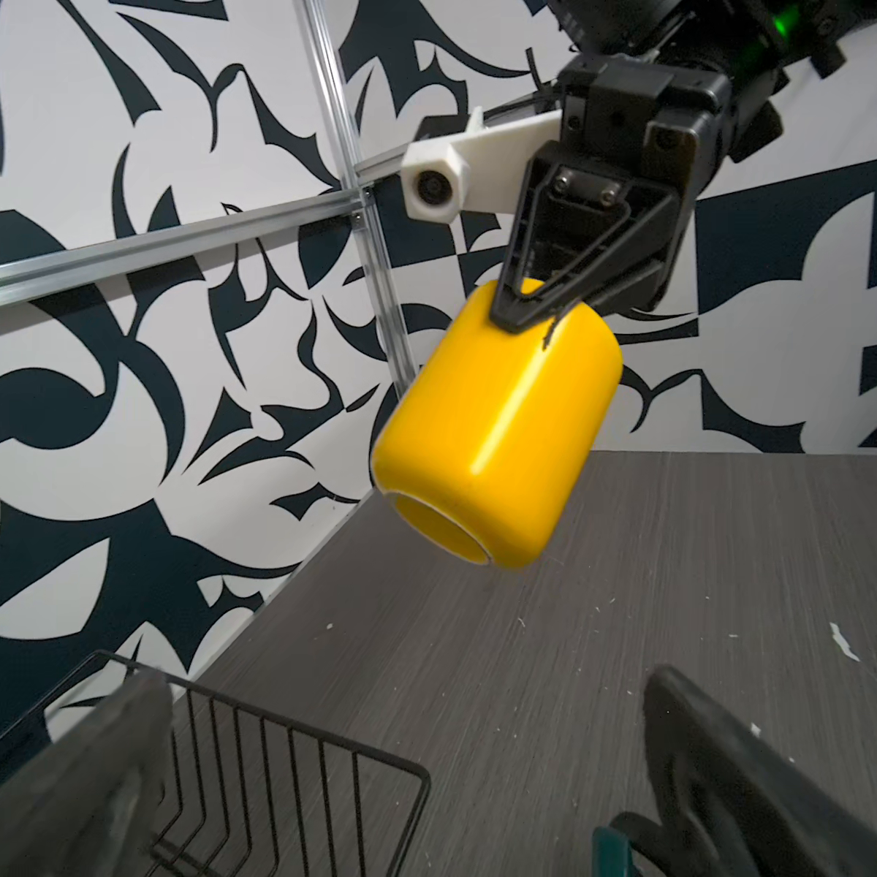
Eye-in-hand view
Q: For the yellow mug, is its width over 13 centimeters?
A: Nope
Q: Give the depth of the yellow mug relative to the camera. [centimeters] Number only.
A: 18.4
